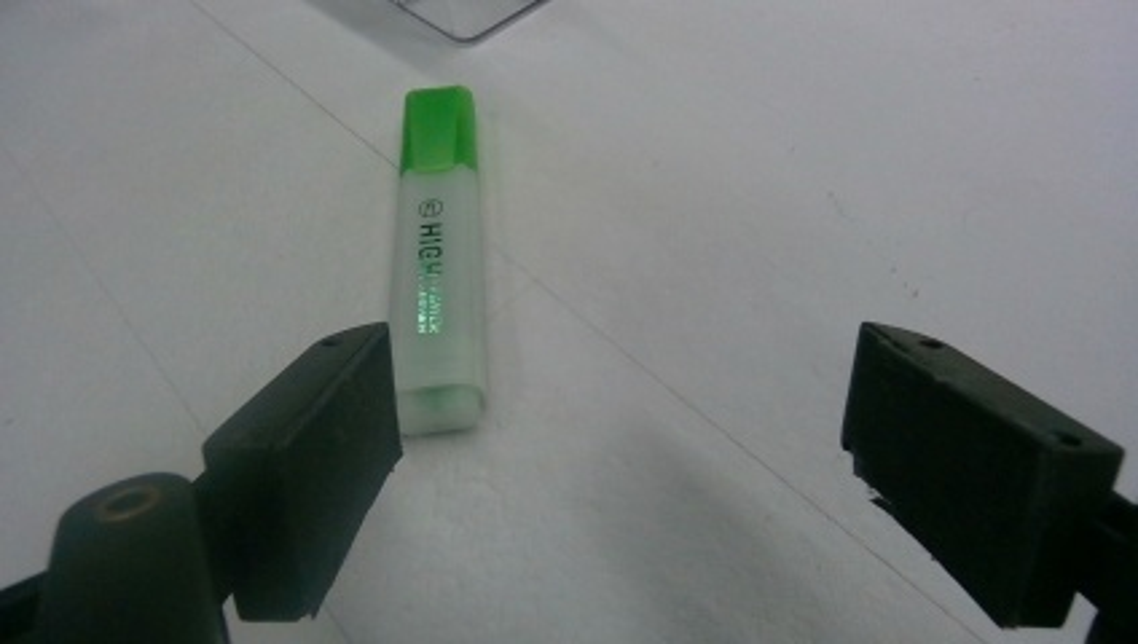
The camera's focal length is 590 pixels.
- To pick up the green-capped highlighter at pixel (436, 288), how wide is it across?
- Around 2 cm across.
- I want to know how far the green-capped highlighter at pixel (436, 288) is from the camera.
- Depth: 15 cm.
